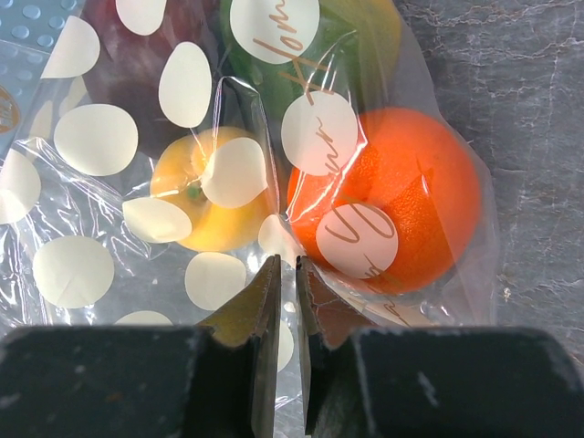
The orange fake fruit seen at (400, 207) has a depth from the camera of 12.2 centimeters.
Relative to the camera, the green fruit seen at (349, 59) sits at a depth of 11.9 centimeters.
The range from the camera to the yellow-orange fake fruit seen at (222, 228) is 14.5 centimeters.
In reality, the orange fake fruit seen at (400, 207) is 6.6 centimeters wide.
